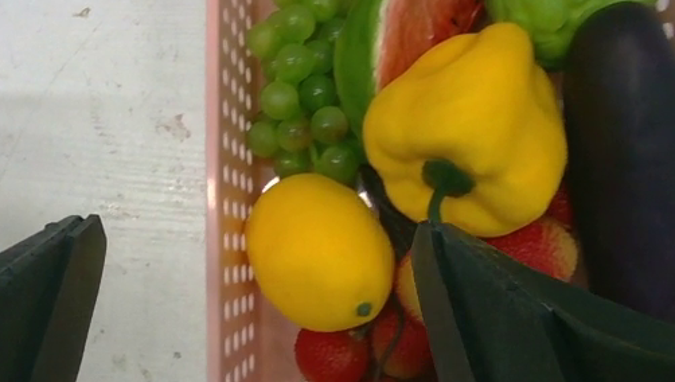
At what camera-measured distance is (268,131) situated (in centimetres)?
29.0

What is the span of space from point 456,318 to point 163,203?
0.24 m

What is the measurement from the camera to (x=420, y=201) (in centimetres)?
24.8

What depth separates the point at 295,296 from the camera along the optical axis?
0.25 metres

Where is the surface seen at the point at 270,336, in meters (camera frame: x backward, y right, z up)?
(-0.316, -0.037, -0.078)

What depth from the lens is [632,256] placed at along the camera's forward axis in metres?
0.24

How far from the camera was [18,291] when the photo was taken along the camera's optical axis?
3.74 inches

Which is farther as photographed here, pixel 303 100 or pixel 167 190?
pixel 167 190

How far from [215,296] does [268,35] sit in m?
0.13

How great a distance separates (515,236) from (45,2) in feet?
0.99

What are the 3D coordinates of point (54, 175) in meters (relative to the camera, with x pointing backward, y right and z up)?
(-0.329, -0.168, 0.009)

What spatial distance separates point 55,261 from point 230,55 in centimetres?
17.6

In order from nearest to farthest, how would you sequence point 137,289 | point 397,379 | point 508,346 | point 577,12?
point 508,346
point 577,12
point 397,379
point 137,289

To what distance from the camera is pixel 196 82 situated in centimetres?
33.3

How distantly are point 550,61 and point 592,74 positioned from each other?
3.6 centimetres

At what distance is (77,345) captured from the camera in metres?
0.13

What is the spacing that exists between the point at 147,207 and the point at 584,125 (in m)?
0.23

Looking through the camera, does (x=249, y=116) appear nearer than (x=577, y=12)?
No

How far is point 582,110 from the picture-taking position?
0.24 m

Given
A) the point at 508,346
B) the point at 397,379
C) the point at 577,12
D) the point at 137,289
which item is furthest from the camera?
the point at 137,289

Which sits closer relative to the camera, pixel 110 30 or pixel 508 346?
pixel 508 346

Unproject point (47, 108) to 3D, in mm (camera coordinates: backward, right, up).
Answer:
(-333, -175, 50)

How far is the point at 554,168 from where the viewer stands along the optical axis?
230 millimetres
